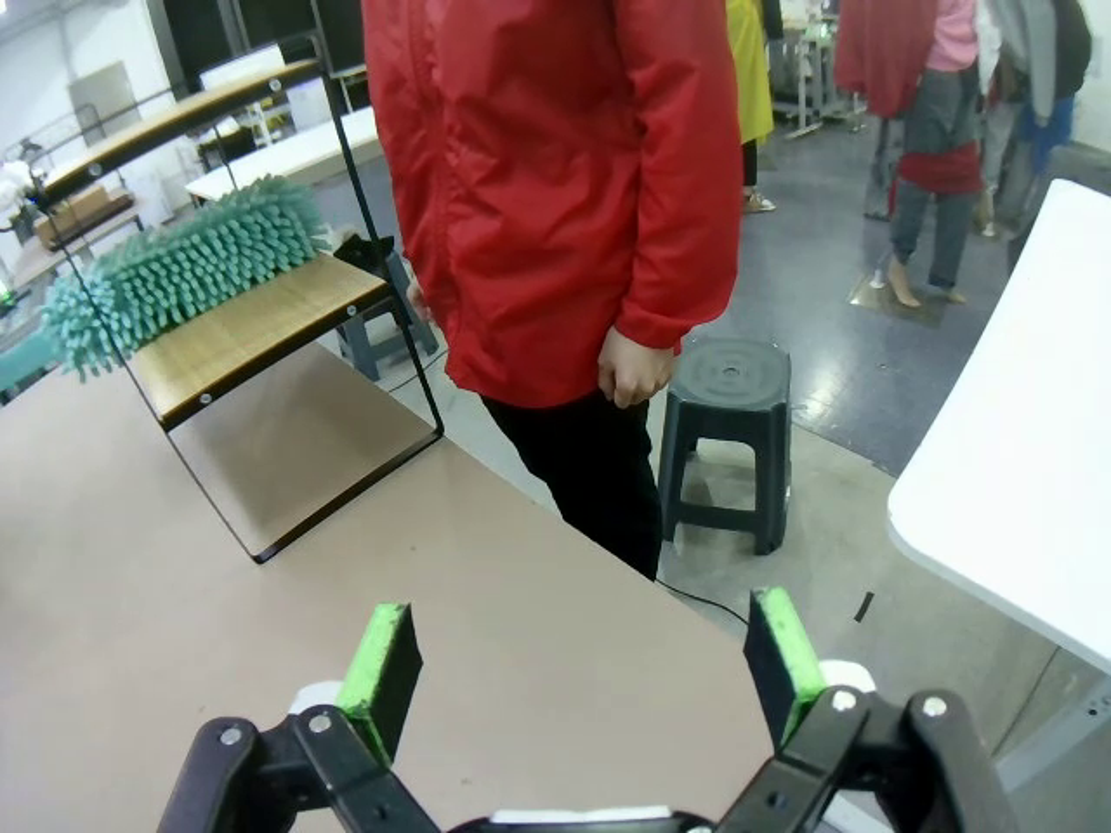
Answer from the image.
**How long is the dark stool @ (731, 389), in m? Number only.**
0.43

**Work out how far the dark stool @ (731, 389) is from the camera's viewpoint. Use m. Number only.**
1.28

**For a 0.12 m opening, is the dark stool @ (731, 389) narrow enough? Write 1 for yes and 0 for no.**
0

